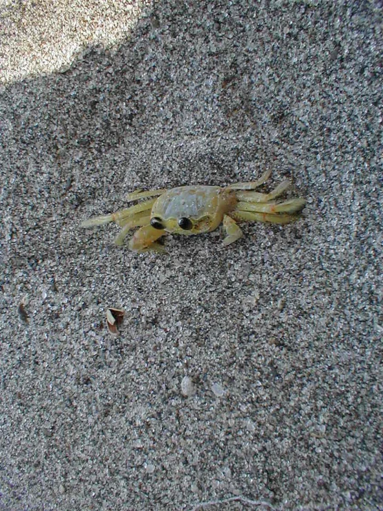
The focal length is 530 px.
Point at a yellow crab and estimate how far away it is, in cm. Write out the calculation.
Pixel: (199, 212)
Opposite edges: (81, 225), (303, 200)
Size in the image = √((303 − 81)² + (225 − 200)²) = 223 px
Actual size ≈ 5.5 cm
Distance = focal length × actual size / size in the image = 530 × 5.5 / 223 = 13.1 cm
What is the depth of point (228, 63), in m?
0.14
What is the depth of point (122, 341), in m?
0.13
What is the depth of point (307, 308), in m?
0.12
